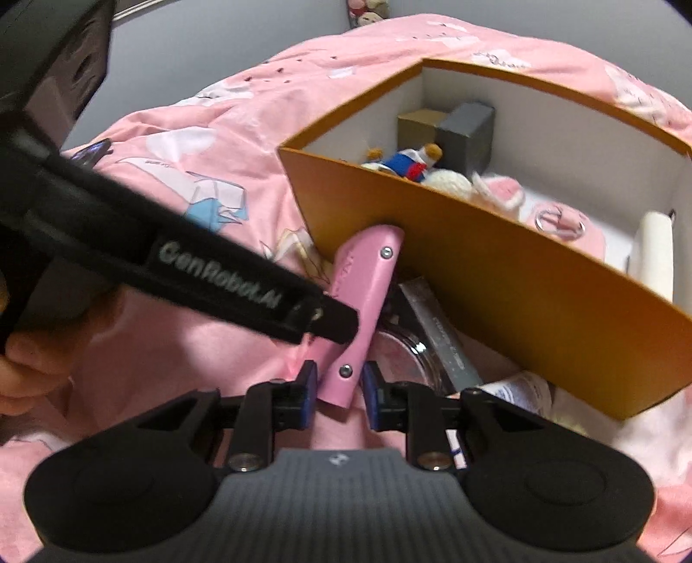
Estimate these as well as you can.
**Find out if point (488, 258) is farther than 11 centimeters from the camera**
yes

